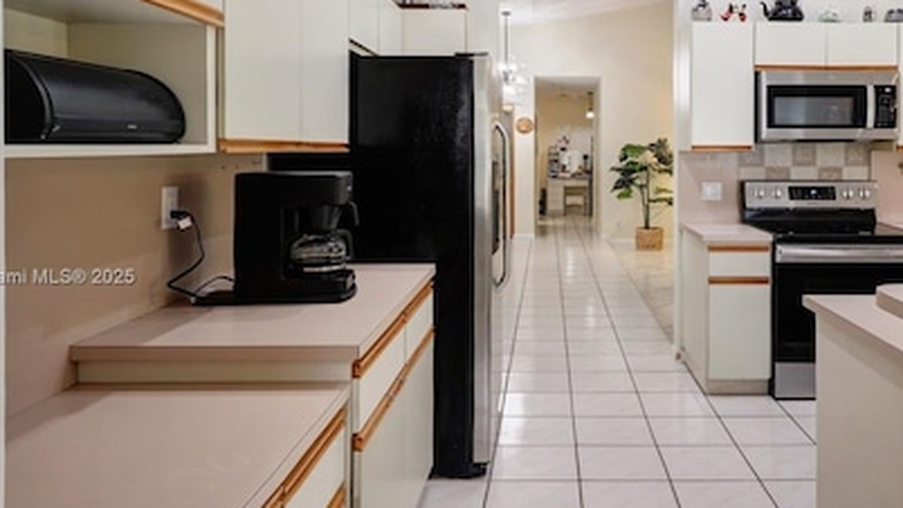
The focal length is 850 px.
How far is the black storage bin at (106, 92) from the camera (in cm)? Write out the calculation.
Edges: (4, 106), (182, 106)
Real span ≈ 28.9 cm
Span in pixels = 182 - 4 = 178 px
Distance from the camera = focal length × real span / span in pixels = 850 × 28.9 / 178 = 138.0 cm
